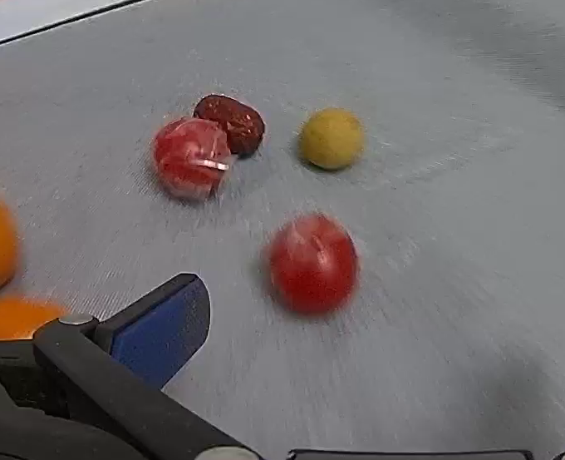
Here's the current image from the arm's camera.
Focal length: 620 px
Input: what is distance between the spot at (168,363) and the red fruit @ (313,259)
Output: around 83 mm
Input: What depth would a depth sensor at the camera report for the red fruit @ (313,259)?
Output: around 195 mm
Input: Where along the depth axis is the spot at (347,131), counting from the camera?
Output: around 245 mm
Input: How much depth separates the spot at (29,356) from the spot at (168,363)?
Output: around 29 mm
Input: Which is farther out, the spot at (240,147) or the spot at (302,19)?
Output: the spot at (302,19)
